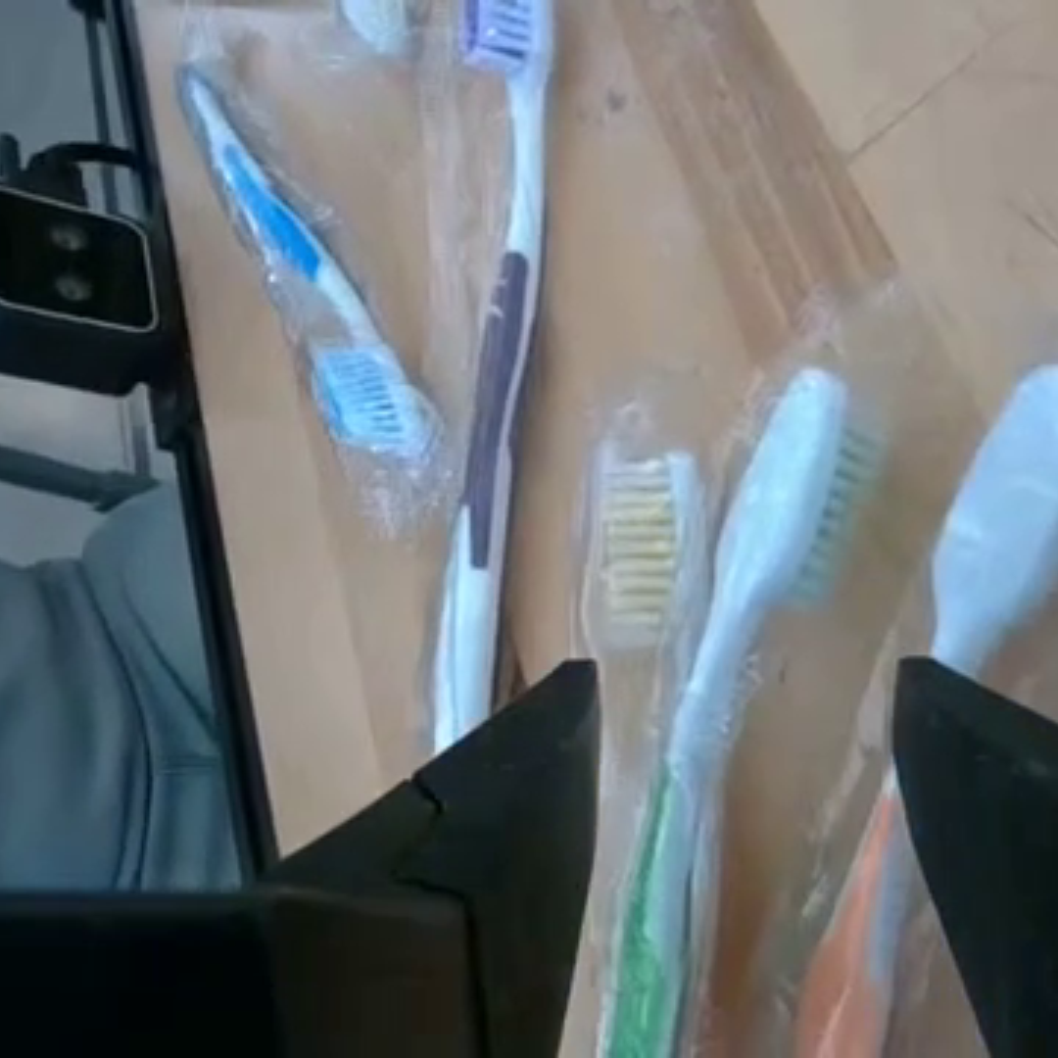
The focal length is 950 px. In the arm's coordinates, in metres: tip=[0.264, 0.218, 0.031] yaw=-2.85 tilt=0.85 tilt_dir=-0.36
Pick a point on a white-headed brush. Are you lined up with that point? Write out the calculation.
White-headed brush: at (985, 574)
Spot straight below the gripper: (884, 684)
Error right in the image ≈ 0.022 m
Error up in the image ≈ 0.014 m
Image right, in the arm's axes = (cos(yaw), sin(yaw)) = (cos(-2.85), sin(-2.85)) = (-0.958, -0.287)
Image up, in the arm's axes = (-sin(yaw), cos(yaw)) = (0.287, -0.958)
Move = error right × image right + error up × image up = 0.022 × (-0.958, -0.287) + 0.014 × (0.287, -0.958) = (-0.017, -0.020) m
New position = tip + move = (0.264, 0.218) + (-0.017, -0.020) = (0.247, 0.198) m
Distance to move = √((-0.017)² + (-0.020)²) = 0.026 m
Lined up (within 0.02 m)? 0.026 ≥ 0.02, so no
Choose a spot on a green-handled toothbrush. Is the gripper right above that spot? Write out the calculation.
Green-handled toothbrush: at (721, 662)
Spot straight below the gripper: (884, 684)
Error right in the image ≈ -0.011 m
Error up in the image ≈ 0.003 m
Image right, in the arm's axes = (cos(yaw), sin(yaw)) = (cos(-2.85), sin(-2.85)) = (-0.958, -0.287)
Image up, in the arm's axes = (-sin(yaw), cos(yaw)) = (0.287, -0.958)
Move = error right × image right + error up × image up = -0.011 × (-0.958, -0.287) + 0.003 × (0.287, -0.958) = (0.011, 0.000) m
New position = tip + move = (0.264, 0.218) + (0.011, 0.000) = (0.275, 0.218) m
Distance to move = √(0.011² + 0.000²) = 0.011 m
Lined up (within 0.02 m)? 0.011 < 0.02, so yes
